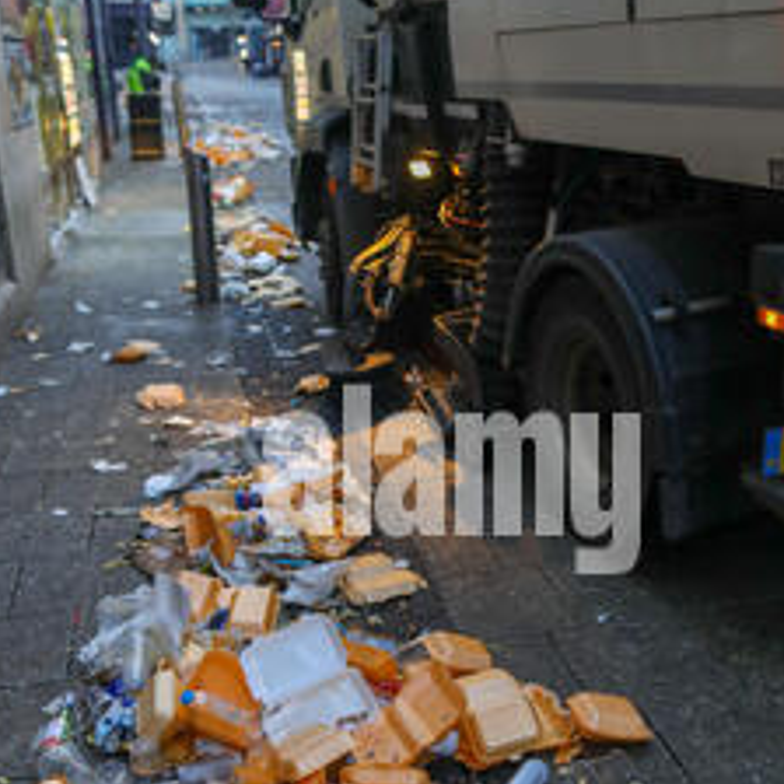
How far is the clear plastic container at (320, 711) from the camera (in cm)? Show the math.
Edge pixels: (268, 739), (369, 687)
Real size ~ 32.3 cm
Size in pixels = sqrt((369 - 268)**2 + (739 - 687)**2) = 114 px
Focal length ~ 1080 px
Depth = focal length * real size / size in pixels = 1080 * 32.3 / 114 = 306.0 cm
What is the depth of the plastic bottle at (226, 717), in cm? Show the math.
Edge pixels: (182, 702), (261, 736)
Real size ~ 23.7 cm
Size in pixels = sqrt((261 - 182)**2 + (736 - 702)**2) = 86 px
Depth = focal length * real size / size in pixels = 1080 * 23.7 / 86 = 297.6 cm
